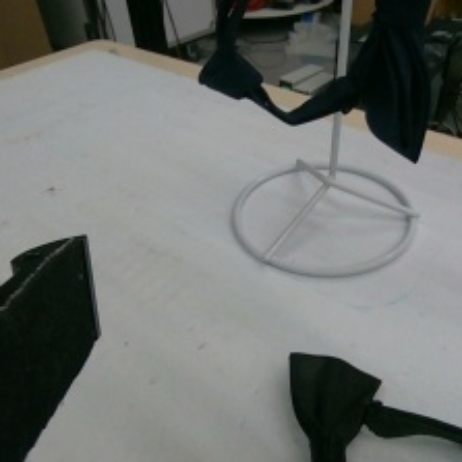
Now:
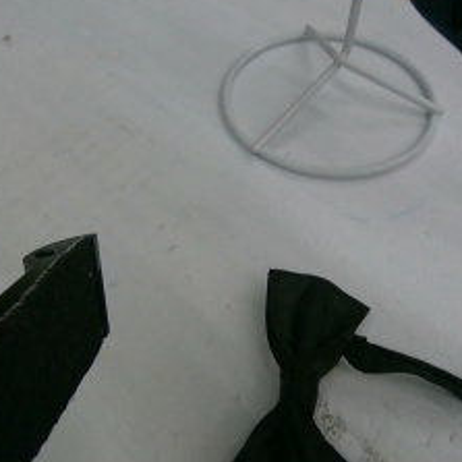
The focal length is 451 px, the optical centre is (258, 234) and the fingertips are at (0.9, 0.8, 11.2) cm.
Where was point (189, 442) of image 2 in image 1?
out of view
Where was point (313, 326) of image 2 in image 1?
[334, 399]
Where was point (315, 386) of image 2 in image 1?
[343, 453]
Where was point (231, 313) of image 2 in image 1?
[259, 398]
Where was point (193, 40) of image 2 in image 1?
[205, 178]
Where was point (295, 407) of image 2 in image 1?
out of view
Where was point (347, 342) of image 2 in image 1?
[365, 407]
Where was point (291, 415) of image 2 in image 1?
out of view
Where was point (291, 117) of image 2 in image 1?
[292, 230]
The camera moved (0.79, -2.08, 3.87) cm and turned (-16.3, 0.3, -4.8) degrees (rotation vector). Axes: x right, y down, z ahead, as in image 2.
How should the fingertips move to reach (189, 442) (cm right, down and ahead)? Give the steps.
Same point in image 1: out of view, so can't triangulate
Depth by eye ~ 17.5 cm
Right of the camera = (x - centre x) * depth / focal length = (189 - 258) * 17.5 / 451 = -2.7 cm
Down from the camera = (y - centre y) * depth / focal length = (442 - 234) * 17.5 / 451 = 8.1 cm
Offset = (right, down, depth) - fingertips = (-2.7, 8.1, 17.5) - (0.9, 0.8, 11.2) = (-3.6, 7.3, 6.3) cm
Between the fingers? no
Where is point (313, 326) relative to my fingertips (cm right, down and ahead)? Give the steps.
Same point in image 1: (334, 399)
Lens distortion: small
Without the rotation = (334, 399) rotated by (16.3, -0.3, 4.8) degrees = (319, 269)
Parallax in y = 269 - 326 = -57 px
Pixels from centre = 269 - 234 = 35 px
Depth = (focal length * move down - pixels from centre * move ahead) / parallax = (451 * (-2.08) - 35 * 3.87) / (-57) = (-938.08 - 135.45) / (-57) = -1073.53 / (-57) = 18.8 cm
Right of the camera = (x - centre x) * depth / focal length = (313 - 258) * 18.8 / 451 = 2.3 cm
Down from the camera = (y - centre y) * depth / focal length = (326 - 234) * 18.8 / 451 = 3.8 cm
Offset = (right, down, depth) - fingertips = (2.3, 3.8, 18.8) - (0.9, 0.8, 11.2) = (1.4, 3.0, 7.6) cm
Between the fingers? no
